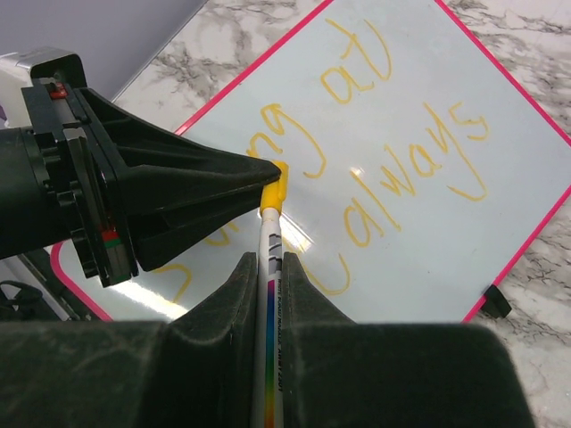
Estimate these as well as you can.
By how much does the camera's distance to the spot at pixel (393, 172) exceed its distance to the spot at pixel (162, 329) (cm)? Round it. 28 centimetres.
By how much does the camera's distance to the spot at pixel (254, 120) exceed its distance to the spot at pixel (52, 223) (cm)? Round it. 15 centimetres.
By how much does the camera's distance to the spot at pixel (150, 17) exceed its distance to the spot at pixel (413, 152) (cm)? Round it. 30 centimetres.
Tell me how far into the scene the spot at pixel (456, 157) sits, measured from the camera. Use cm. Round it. 33 centimetres.
